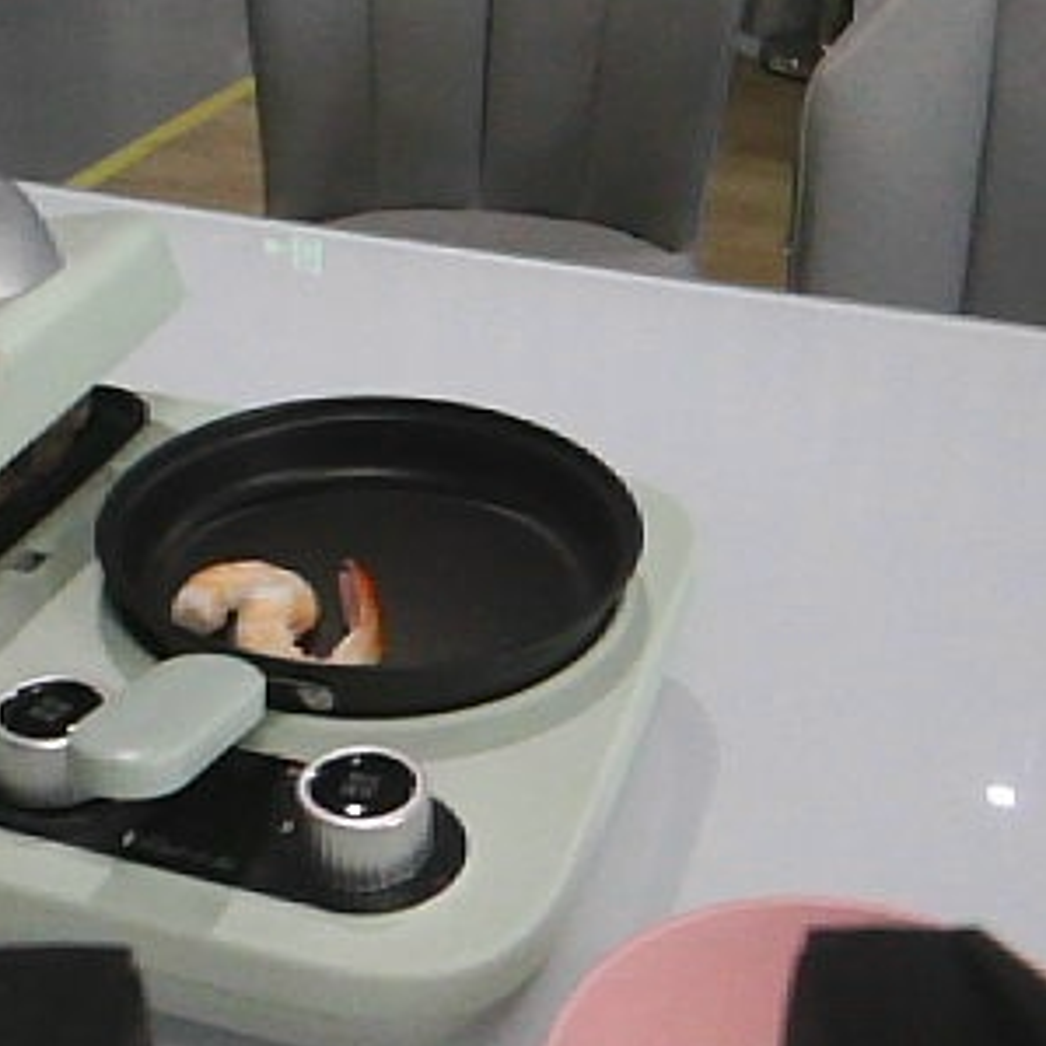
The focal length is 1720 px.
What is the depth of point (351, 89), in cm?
172.9
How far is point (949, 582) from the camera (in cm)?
64.1
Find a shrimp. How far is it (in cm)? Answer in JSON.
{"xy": [271, 599], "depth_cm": 48.2}
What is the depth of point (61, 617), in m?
0.500
